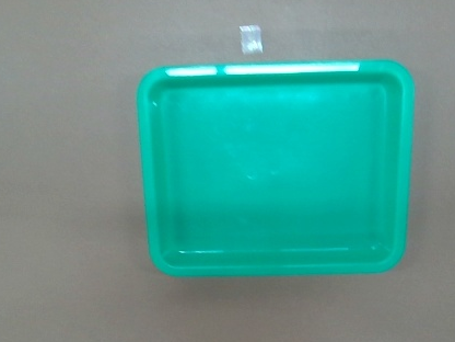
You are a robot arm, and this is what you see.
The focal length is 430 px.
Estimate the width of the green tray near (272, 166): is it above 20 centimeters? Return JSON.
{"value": true}
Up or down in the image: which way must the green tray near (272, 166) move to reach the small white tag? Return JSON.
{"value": "up"}
